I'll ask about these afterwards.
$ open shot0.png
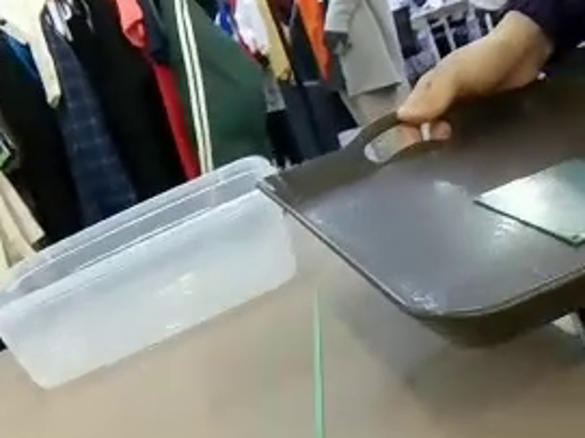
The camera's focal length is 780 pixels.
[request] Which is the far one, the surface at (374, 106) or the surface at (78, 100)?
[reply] My answer is the surface at (374, 106).
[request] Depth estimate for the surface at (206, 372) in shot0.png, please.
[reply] Close to 2.1 ft.
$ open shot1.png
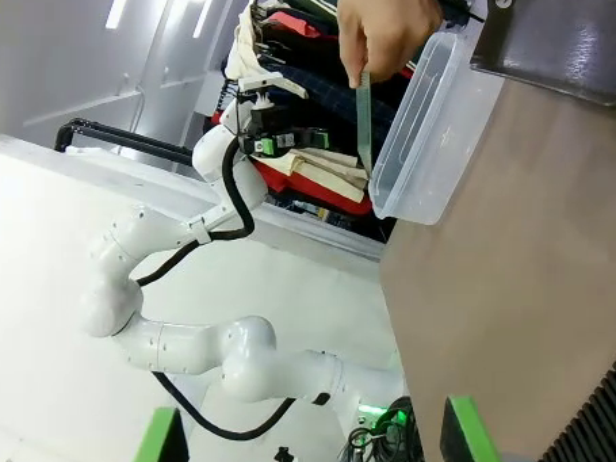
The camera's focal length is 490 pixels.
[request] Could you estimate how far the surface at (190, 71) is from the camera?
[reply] I'd estimate 17.5 ft.
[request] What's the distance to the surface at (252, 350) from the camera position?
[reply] Roughly 3.2 ft.
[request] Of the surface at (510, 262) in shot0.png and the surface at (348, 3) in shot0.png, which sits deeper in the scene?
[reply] The surface at (348, 3) in shot0.png sits farther back.
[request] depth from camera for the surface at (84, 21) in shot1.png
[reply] Roughly 8.4 ft from the viewpoint.
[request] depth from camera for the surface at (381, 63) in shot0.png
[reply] About 10.4 ft.
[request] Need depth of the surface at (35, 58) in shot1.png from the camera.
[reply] 7.3 ft, roughly.
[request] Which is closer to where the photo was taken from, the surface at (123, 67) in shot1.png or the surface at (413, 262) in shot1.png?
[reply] Should be the surface at (413, 262) in shot1.png.
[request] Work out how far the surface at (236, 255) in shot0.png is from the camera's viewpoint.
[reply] The depth is 2.4 ft.
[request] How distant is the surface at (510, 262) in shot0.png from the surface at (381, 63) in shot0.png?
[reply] About 9.4 ft apart.
